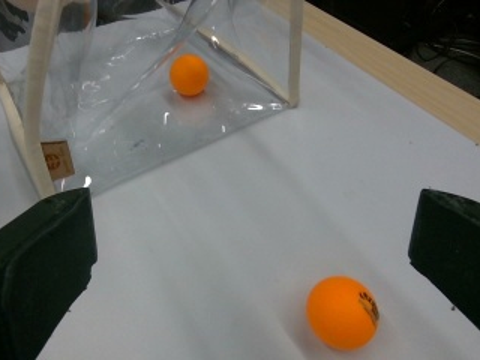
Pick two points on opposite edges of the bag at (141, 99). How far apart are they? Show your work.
Physical size ≈ 30.4 cm
Opposite edges: (2, 99), (297, 99)
Apparent size = 297 − 2 = 295 px
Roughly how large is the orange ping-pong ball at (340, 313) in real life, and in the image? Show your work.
Physical size ≈ 3.9 cm
Opposite edges: (318, 337), (366, 288)
Apparent size = √((366 − 318)² + (337 − 288)²) = 69 px
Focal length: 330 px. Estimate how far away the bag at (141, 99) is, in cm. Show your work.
Distance = focal length × physical size / apparent size = 330 × 30.4 / 295 = 34.0 cm
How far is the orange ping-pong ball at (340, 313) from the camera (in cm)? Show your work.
Distance = focal length × physical size / apparent size = 330 × 3.9 / 69 = 18.7 cm
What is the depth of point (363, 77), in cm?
36.4
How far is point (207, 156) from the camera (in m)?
0.291
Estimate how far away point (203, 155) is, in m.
0.293
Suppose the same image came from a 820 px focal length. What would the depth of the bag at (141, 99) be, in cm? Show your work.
Distance = focal length × physical size / apparent size = 820 × 30.4 / 295 = 84.5 cm
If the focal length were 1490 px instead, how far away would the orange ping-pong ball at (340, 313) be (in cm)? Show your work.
Distance = focal length × physical size / apparent size = 1490 × 3.9 / 69 = 84.2 cm
